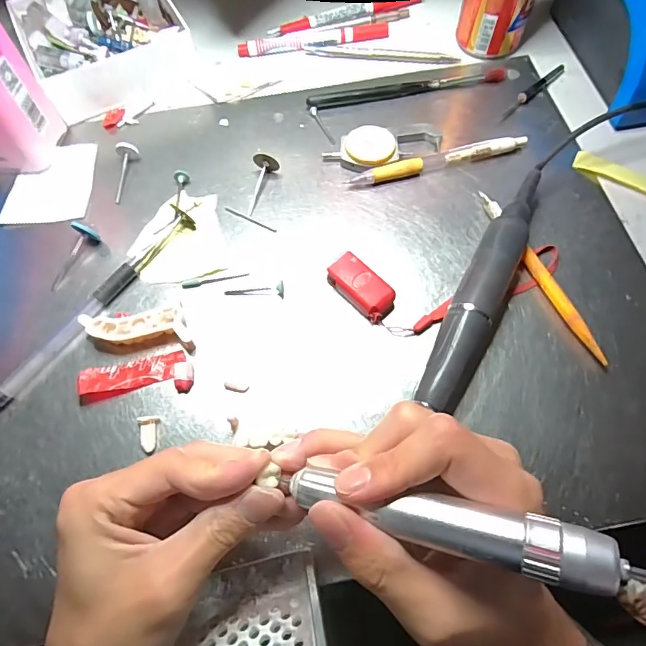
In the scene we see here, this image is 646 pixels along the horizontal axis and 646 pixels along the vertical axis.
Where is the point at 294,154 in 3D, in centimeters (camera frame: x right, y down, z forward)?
(-2.2, -13.3, 34.5)

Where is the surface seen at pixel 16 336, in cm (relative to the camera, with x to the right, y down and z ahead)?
(-19.8, 0.9, 28.3)

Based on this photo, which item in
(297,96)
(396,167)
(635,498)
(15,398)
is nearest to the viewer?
(635,498)

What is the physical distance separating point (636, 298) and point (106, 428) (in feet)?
1.123

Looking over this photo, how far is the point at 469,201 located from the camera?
31.9 centimetres

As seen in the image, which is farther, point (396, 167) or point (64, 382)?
point (396, 167)

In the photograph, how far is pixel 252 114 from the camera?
36.9 centimetres

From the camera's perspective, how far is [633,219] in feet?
1.037

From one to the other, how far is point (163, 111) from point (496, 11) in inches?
11.20

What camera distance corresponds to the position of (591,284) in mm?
292

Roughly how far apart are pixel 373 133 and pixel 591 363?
0.223 meters

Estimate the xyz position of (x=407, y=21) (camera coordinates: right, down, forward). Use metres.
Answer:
(0.080, -0.286, 0.415)

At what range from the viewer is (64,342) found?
275 mm

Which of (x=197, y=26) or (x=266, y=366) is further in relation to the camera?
(x=197, y=26)

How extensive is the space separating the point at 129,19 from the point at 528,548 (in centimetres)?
49.2

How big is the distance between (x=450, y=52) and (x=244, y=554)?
16.74 inches

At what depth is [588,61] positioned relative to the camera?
14.60 inches

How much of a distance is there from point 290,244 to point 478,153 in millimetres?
160

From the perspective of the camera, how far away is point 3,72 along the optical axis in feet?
0.965

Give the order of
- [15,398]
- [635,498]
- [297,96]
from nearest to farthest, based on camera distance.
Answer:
[635,498], [15,398], [297,96]

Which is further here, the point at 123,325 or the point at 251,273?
the point at 251,273

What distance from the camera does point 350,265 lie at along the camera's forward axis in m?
0.278

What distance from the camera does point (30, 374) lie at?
0.267 m
